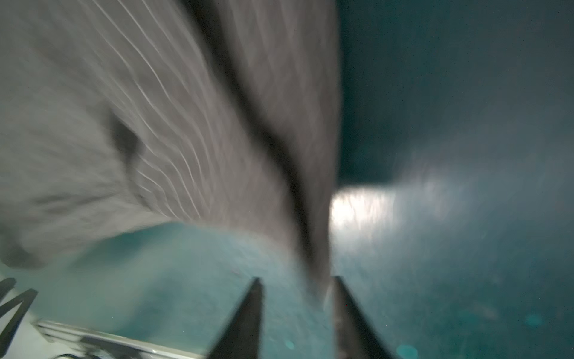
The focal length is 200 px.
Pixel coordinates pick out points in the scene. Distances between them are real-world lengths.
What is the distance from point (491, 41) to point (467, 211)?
81 mm

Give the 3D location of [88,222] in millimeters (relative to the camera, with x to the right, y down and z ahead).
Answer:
(-227, 50, 225)

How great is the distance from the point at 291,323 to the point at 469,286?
0.155m

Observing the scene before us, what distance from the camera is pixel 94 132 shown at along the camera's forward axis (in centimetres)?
16.1

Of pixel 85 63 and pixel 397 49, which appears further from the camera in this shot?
pixel 85 63

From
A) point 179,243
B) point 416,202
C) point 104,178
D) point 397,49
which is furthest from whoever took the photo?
point 179,243

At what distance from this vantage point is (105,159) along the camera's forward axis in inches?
6.81

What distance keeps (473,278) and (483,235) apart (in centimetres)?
3.1

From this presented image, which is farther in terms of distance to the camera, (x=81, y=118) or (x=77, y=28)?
(x=81, y=118)

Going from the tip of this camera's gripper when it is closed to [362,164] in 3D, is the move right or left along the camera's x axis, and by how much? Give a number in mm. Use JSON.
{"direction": "right", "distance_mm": 46}

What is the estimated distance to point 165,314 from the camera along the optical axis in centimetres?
28.5

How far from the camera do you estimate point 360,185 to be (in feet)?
0.425

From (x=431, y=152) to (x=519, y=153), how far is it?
0.123ft

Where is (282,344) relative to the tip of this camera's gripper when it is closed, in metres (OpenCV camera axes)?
(-0.006, 0.124, 0.126)

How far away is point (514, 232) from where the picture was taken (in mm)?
112

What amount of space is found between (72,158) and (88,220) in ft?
0.254

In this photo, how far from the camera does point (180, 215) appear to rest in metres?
0.167

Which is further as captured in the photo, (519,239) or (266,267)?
(266,267)

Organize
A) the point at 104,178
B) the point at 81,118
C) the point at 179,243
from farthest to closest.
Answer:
the point at 179,243, the point at 104,178, the point at 81,118

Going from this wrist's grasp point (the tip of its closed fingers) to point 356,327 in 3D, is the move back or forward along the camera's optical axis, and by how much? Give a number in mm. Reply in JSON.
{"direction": "back", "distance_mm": 27}

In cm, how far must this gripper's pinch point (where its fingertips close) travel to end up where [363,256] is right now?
7.8

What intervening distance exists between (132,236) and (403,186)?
286mm

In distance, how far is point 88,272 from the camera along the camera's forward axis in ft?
1.039

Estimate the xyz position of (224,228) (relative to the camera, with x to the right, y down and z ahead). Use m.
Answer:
(-0.057, 0.044, 0.176)

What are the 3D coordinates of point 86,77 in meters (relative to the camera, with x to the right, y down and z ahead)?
(-0.140, -0.063, 0.139)

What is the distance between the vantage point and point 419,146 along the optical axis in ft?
0.365

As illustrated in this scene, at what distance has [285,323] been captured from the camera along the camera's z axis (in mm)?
206
